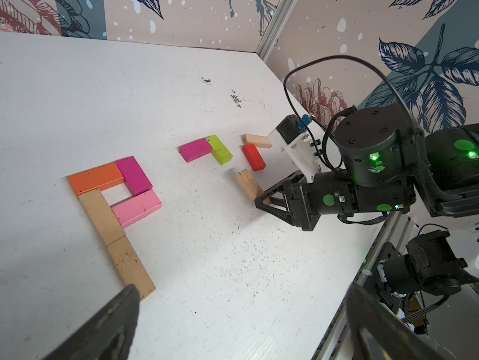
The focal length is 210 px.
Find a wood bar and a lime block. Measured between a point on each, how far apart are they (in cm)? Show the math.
Wood bar: at (248, 183), depth ≈ 40.0 cm
Lime block: at (219, 149), depth ≈ 43.0 cm
Gap across the image ≈ 8.5 cm
Depth gap = 43.0 - 40.0 = 3.0 cm
Straight-line distance = √(gap across the image² + depth gap²) = √(8.5² + 3.0²) = 9.0 cm
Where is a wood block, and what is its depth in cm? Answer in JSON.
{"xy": [257, 140], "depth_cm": 50.7}
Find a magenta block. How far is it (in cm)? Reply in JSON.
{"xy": [195, 149], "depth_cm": 40.2}
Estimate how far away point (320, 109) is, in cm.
76.7
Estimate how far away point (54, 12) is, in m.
0.43
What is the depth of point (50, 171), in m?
0.29
